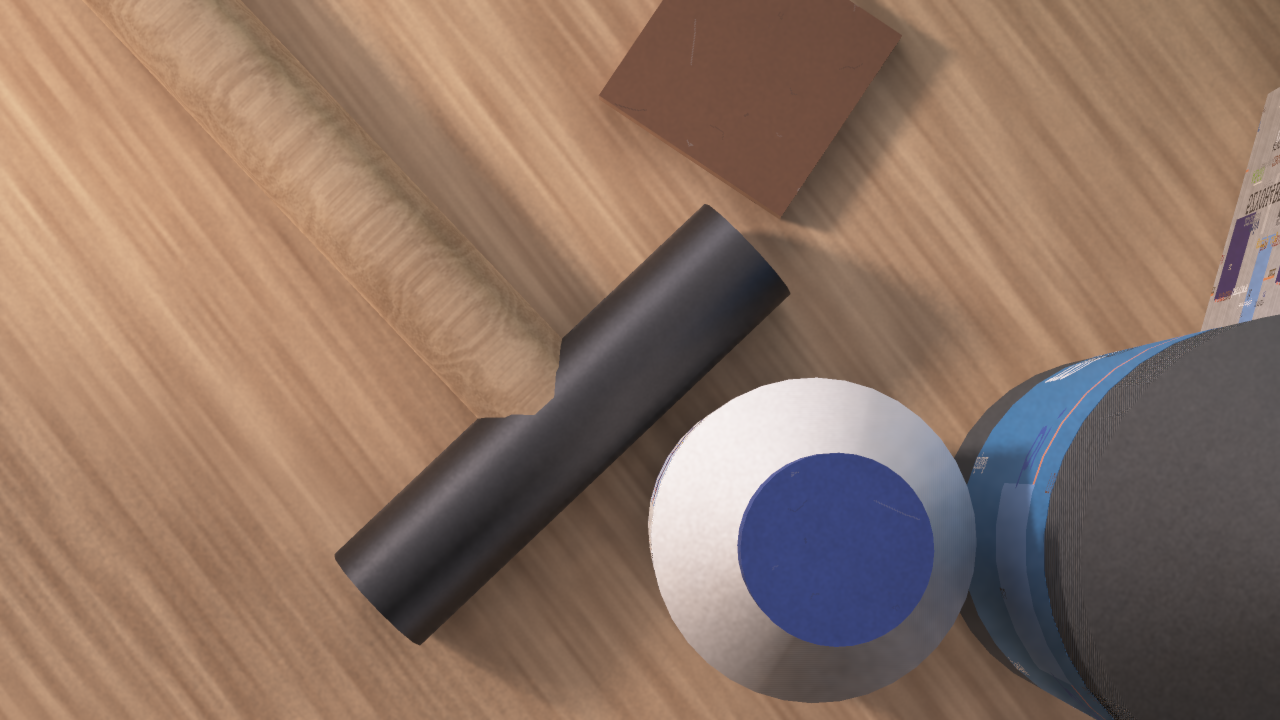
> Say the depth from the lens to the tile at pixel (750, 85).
Approx. 57.9cm.
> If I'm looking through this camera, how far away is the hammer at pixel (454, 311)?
Approx. 55.8cm.
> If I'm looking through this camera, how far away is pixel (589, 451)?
Approx. 55.9cm.
